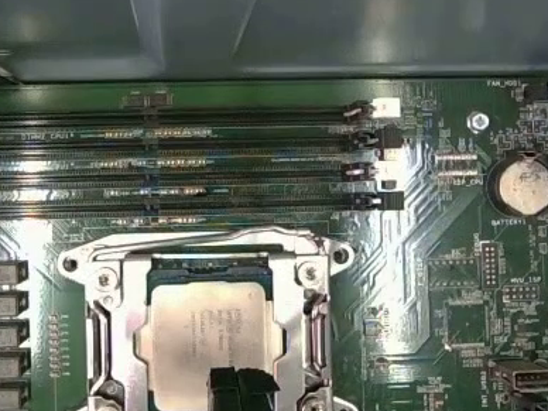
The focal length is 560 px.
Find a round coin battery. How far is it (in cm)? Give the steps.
Position in the image: (527, 180)
Edge pixels: (520, 153), (520, 216)
Apparent span = 216 - 153 = 63 px
Physical span ≈ 2.2 cm
Depth = focal length * physical span / apparent span = 560 * 2.2 / 63 = 19.6 cm
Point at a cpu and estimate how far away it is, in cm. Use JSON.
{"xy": [213, 331], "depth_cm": 18.7}
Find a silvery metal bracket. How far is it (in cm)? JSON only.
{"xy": [124, 334], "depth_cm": 18.7}
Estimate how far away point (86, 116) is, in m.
0.194
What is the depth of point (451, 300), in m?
0.199
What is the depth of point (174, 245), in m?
0.192
